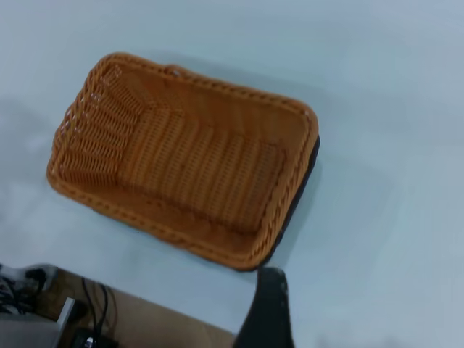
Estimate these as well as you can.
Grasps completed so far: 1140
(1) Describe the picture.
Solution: An empty brown woven basket sits on a pale tabletop, with dark cables and a blurry dark shape near the bottom edge.
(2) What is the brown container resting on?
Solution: A pale tabletop
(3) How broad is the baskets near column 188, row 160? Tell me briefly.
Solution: About 194 mm across.
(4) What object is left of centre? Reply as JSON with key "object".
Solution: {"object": "woven basket"}
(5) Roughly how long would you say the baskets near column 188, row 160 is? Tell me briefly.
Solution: Roughly 311 mm.
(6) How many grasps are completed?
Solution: 1140 grasps have been completed.
